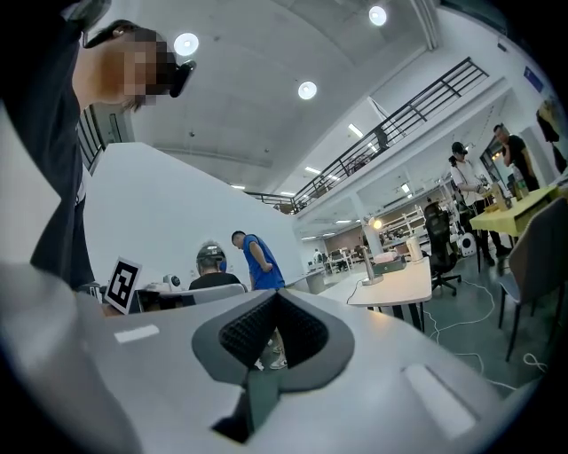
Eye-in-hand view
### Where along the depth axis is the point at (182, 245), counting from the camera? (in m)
1.65

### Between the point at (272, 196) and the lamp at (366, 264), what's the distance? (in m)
4.81

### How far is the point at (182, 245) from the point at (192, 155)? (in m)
5.22

